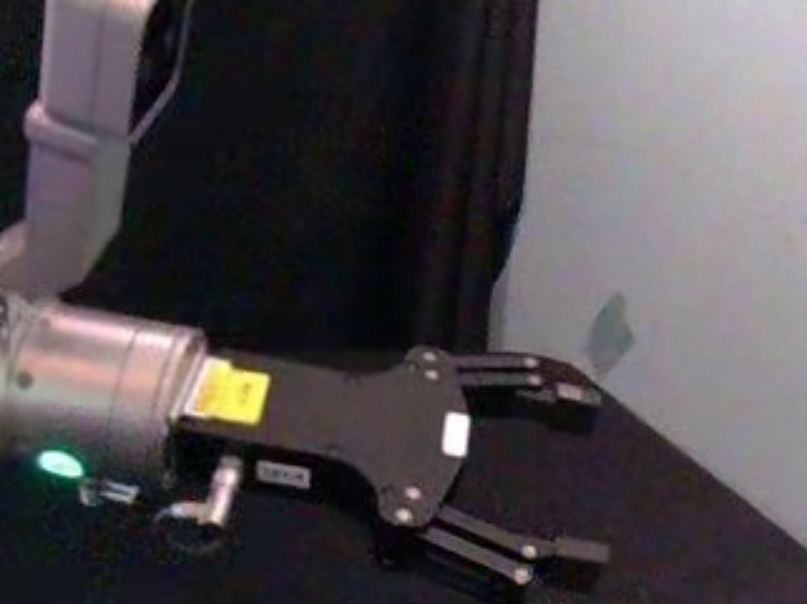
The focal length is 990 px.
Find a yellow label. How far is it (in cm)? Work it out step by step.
Location: (232, 393)
Endpoints: (198, 385), (264, 401)
Span in pixels = sqrt((264 - 198)^2 + (401 - 385)^2) = 68 px
True span: about 2.3 cm
Distance = focal length * true span / span in pixels = 990 * 2.3 / 68 = 33.5 cm
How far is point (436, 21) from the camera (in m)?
0.953
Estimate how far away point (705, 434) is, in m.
0.702
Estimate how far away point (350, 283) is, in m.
1.019
